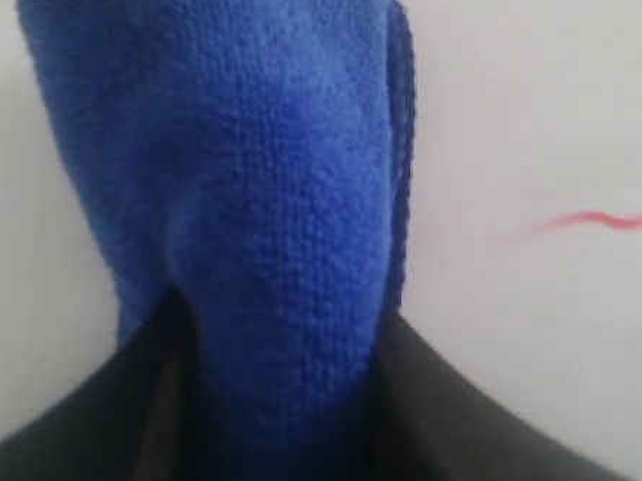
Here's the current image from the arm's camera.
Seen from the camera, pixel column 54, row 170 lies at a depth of 6.3 in.
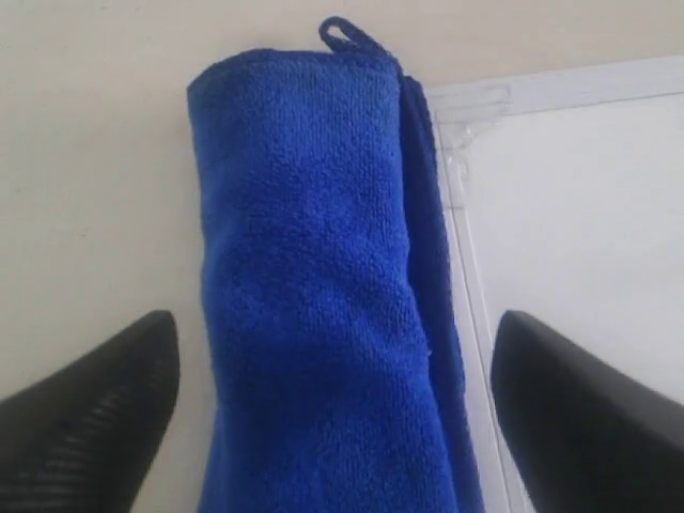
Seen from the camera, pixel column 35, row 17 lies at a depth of 8.1 in.
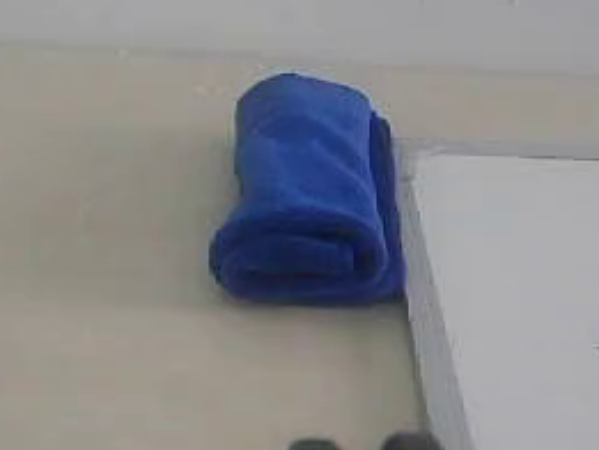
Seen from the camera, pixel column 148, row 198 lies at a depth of 21.3 in.
